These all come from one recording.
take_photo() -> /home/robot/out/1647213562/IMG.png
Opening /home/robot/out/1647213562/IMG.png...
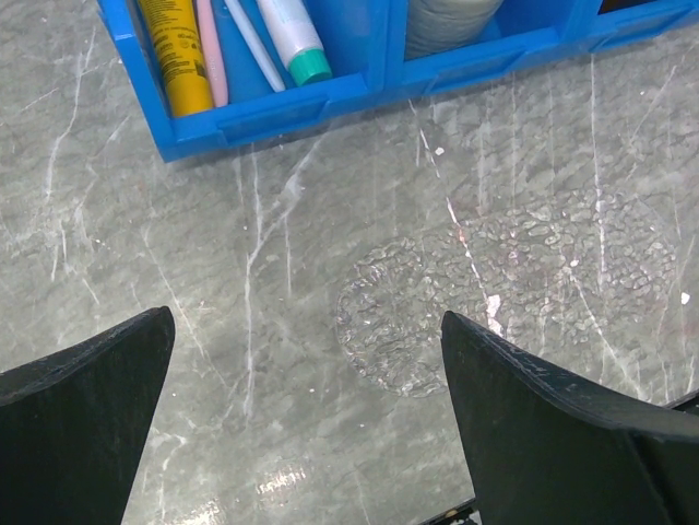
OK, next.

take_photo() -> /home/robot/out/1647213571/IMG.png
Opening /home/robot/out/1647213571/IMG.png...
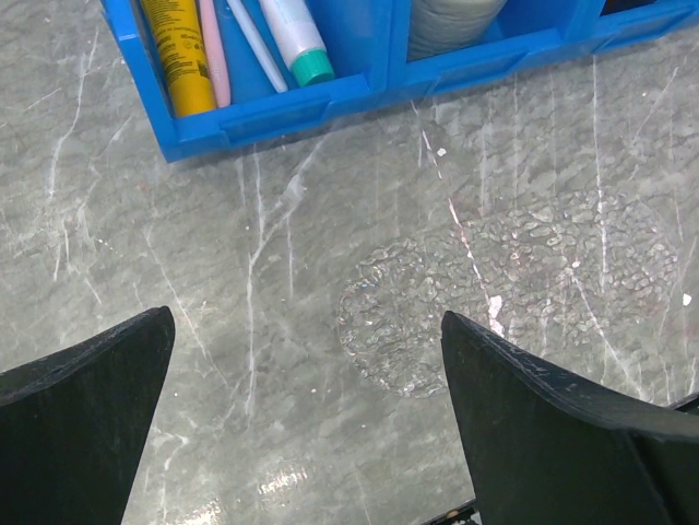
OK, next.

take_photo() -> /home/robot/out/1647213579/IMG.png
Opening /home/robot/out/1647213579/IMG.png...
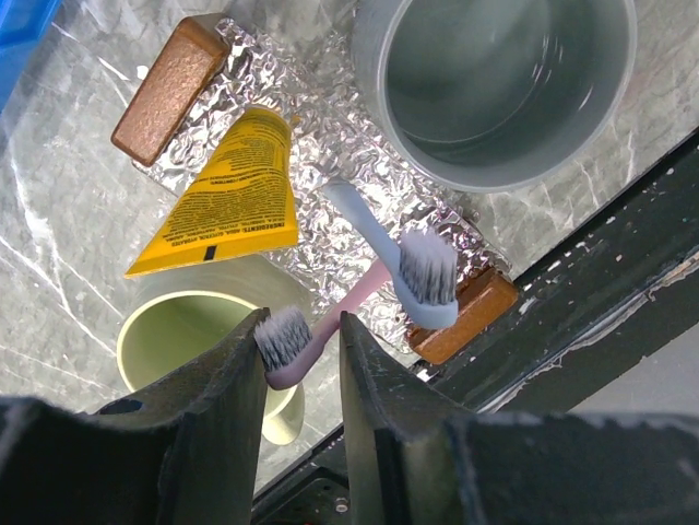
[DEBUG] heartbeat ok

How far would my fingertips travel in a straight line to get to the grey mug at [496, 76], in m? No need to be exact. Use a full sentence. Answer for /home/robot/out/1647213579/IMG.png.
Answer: The distance separating the grey mug at [496, 76] from the fingertips is 0.17 metres.
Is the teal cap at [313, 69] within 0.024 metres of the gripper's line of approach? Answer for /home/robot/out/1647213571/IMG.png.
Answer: No.
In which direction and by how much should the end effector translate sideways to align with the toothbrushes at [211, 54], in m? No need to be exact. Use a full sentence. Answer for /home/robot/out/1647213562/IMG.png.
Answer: I need to move sideways to line up with the toothbrushes at [211, 54], and the move is 0.08 metres to the left.
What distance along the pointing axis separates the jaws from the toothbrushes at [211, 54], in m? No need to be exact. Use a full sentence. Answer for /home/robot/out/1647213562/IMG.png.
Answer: Ignoring sideways offset, the toothbrushes at [211, 54] are ahead of the fingertips along the gripper's pointing direction by 0.25 metres.
